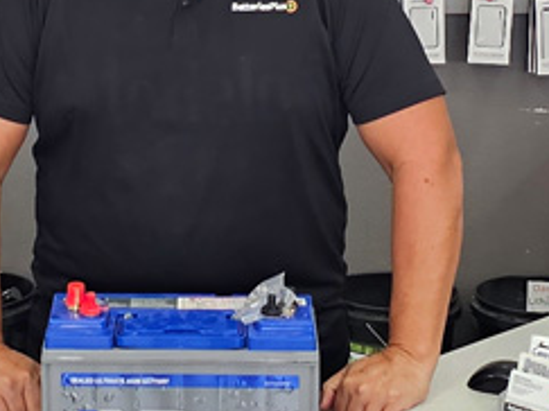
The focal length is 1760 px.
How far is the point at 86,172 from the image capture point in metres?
3.05

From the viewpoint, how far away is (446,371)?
2.85 meters

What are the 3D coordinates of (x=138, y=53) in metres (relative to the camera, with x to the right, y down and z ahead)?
(-0.23, -0.26, 2.98)

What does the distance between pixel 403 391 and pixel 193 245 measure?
54 cm

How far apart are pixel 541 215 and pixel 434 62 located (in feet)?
1.89

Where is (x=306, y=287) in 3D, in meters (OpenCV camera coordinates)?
(0.06, 0.15, 3.13)

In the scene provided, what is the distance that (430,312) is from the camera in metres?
2.87

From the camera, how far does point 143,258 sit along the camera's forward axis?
3.06m

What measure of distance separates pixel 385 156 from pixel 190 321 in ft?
2.38

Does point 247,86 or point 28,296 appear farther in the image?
point 28,296

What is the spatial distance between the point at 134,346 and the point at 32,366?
0.45m

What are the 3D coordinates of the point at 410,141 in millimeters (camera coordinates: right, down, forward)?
(230, -110, 2996)

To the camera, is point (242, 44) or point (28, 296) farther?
point (28, 296)

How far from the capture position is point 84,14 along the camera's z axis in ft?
9.83

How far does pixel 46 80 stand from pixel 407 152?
0.63 metres

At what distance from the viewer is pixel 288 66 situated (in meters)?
2.99

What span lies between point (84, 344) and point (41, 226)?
2.72 feet

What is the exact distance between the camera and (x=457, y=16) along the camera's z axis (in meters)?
4.95

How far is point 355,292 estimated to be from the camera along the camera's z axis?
508 cm

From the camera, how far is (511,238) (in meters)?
5.13
